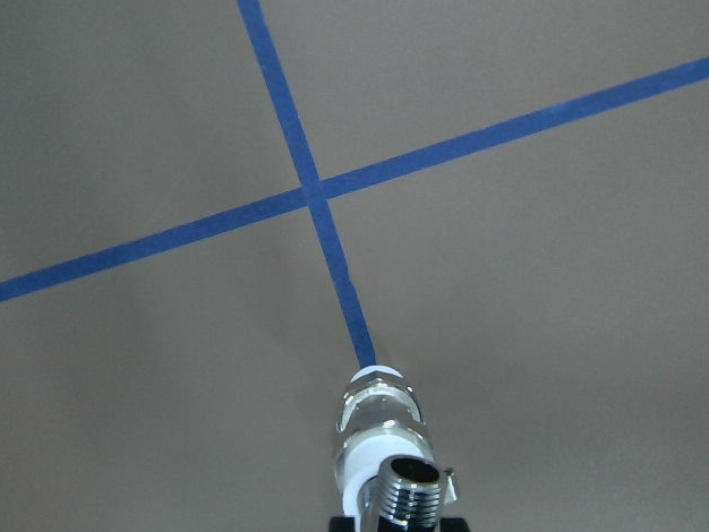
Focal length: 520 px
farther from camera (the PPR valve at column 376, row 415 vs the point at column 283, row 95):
The point at column 283, row 95
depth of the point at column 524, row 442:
11 in
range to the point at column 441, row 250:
10 in
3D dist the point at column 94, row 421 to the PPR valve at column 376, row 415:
7 in
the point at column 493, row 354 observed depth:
11 in
